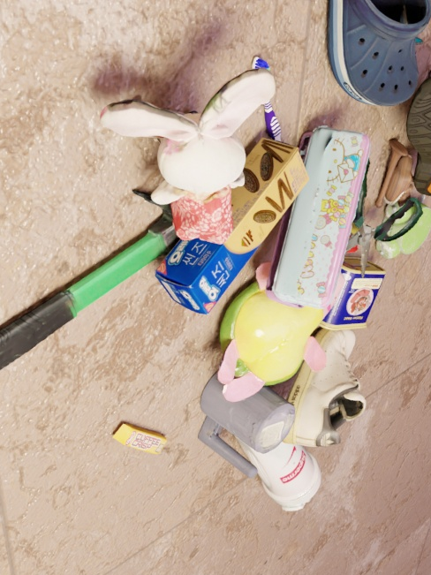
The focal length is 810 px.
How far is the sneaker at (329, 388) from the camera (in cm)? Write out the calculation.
Edges: (332, 330), (322, 446)
True size across the line of sight ≈ 17.1 cm
Size in pixels = √((332 − 322)² + (446 − 330)²) = 116 px
Depth = focal length × true size ÷ size in pixels = 810 × 17.1 ÷ 116 = 119.4 cm
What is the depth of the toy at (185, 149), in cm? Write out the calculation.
Edges: (223, 85), (222, 244)
True size across the line of sight ≈ 15.1 cm
Size in pixels = √((223 − 222)² + (244 − 85)²) = 159 px
Depth = focal length × true size ÷ size in pixels = 810 × 15.1 ÷ 159 = 76.9 cm
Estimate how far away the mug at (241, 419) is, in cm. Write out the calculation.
Edges: (205, 385), (281, 442)
True size across the line of sight ≈ 12.9 cm
Size in pixels = √((281 − 205)² + (442 − 385)²) = 95 px
Depth = focal length × true size ÷ size in pixels = 810 × 12.9 ÷ 95 = 110.0 cm
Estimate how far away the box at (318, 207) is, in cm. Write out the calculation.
Edges: (342, 130), (296, 306)
True size across the line of sight ≈ 21.6 cm
Size in pixels = √((342 − 296)² + (306 − 130)²) = 182 px
Depth = focal length × true size ÷ size in pixels = 810 × 21.6 ÷ 182 = 96.1 cm
